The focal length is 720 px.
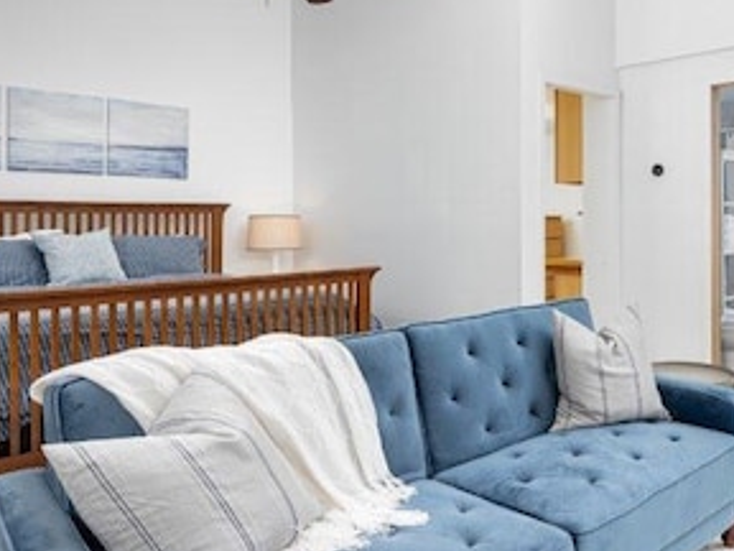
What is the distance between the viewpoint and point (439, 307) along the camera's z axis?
473 cm

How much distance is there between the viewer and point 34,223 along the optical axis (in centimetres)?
527

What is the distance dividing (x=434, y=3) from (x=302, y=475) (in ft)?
11.8

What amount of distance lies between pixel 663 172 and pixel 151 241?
11.3 feet

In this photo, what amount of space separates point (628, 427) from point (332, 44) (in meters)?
4.13

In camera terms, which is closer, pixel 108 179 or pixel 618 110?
pixel 618 110

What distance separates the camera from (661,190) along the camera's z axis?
4415 millimetres

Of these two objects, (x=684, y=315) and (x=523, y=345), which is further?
(x=684, y=315)

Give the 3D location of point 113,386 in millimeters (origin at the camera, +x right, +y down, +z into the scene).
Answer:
(-553, 249, 1852)

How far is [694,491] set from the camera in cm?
211

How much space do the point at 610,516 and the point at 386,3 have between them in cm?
413

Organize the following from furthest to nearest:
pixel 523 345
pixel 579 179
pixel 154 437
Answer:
pixel 579 179
pixel 523 345
pixel 154 437

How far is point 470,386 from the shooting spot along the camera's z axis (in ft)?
7.85

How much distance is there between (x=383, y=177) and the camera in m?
5.19

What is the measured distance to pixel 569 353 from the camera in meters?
2.55

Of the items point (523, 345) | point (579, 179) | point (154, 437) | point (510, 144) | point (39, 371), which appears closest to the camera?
point (154, 437)

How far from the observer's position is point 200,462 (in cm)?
160

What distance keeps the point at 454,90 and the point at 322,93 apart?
1.56m

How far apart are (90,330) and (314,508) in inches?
81.6

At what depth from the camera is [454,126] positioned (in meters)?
4.54

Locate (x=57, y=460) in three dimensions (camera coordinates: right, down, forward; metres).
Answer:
(-0.55, 0.34, 1.53)

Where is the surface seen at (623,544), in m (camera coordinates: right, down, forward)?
(0.70, 0.74, 1.89)
